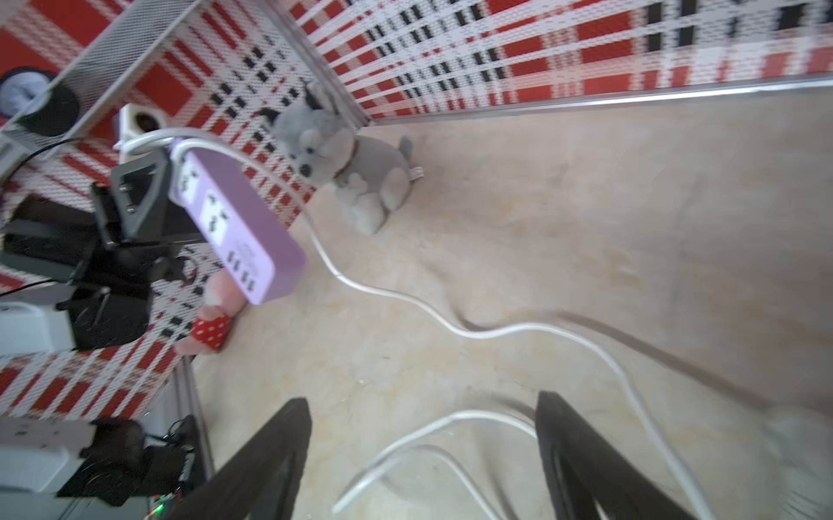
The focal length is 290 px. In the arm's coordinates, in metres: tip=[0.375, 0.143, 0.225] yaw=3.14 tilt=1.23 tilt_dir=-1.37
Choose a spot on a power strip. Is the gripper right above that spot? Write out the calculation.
Power strip: pixel (261, 255)
Spot straight below the gripper: (553, 483)
Error right in the picture: about -0.139 m
Error up in the picture: about 0.123 m
Picture right, in the arm's axes = (cos(yaw), sin(yaw)) = (cos(3.14), sin(3.14)) = (-1.000, 0.002)
Picture up, in the arm's axes = (-sin(yaw), cos(yaw)) = (-0.002, -1.000)
Move = error right * picture right + error up * picture up = -0.139 * (-1.000, 0.002) + 0.123 * (-0.002, -1.000) = (0.139, -0.123) m
Target = tip + move = (0.375, 0.143) + (0.139, -0.123) = (0.514, 0.020) m
Distance to move = sqrt(0.139^2 + (-0.123)^2) = 0.186 m
Lined up (within 0.02 m)? 0.186 >= 0.02, so no
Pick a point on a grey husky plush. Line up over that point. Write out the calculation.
Grey husky plush: pixel (342, 157)
Spot straight below the gripper: (553, 483)
Error right in the picture: about -0.176 m
Error up in the picture: about 0.373 m
Picture right, in the arm's axes = (cos(yaw), sin(yaw)) = (cos(3.14), sin(3.14)) = (-1.000, 0.002)
Picture up, in the arm's axes = (-sin(yaw), cos(yaw)) = (-0.002, -1.000)
Move = error right * picture right + error up * picture up = -0.176 * (-1.000, 0.002) + 0.373 * (-0.002, -1.000) = (0.175, -0.373) m
Target = tip + move = (0.375, 0.143) + (0.175, -0.373) = (0.550, -0.230) m
Distance to move = sqrt(0.175^2 + (-0.373)^2) = 0.412 m
Lined up before moving (within 0.02 m)? 0.412 >= 0.02, so no
